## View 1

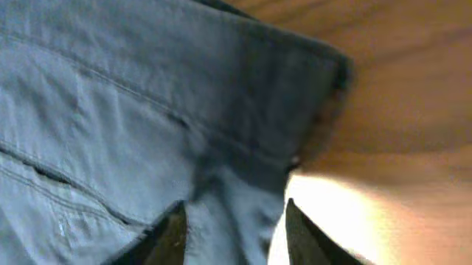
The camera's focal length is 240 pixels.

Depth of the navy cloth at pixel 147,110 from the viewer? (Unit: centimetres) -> 11.9 cm
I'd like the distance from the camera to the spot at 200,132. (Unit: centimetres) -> 11.2 cm
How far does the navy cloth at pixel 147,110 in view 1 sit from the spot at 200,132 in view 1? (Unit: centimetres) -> 3.0 cm
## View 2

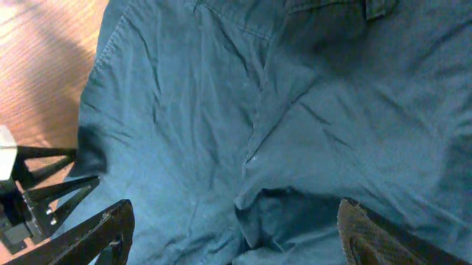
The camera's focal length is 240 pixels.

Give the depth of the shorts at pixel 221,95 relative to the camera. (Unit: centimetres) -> 24.9 cm
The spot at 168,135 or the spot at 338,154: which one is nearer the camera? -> The spot at 338,154
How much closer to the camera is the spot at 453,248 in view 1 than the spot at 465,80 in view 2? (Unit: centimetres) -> 7.9 cm
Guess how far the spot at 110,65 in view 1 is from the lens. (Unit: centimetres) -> 12.1 cm
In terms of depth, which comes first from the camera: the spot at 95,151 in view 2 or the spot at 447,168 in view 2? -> The spot at 447,168 in view 2
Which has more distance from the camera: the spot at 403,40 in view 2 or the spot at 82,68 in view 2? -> The spot at 82,68 in view 2
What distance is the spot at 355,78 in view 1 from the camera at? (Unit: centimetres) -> 9.3 cm
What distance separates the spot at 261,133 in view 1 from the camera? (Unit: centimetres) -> 10.4 cm
